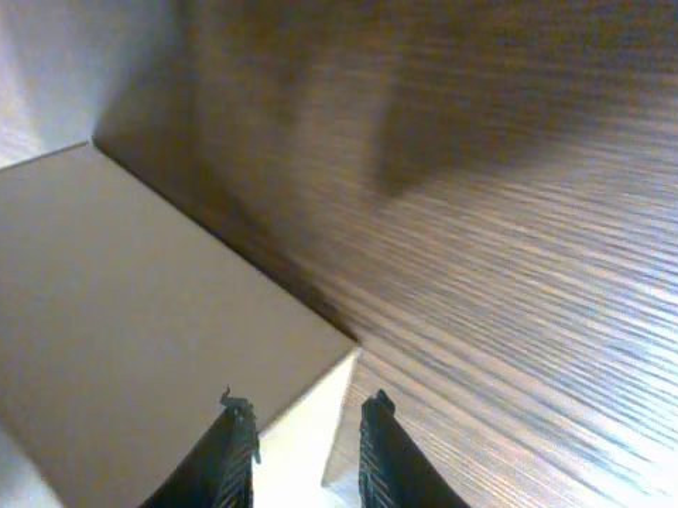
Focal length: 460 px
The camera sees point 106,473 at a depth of 120 mm.
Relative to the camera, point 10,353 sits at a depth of 141 mm.
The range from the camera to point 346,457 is 215 mm.
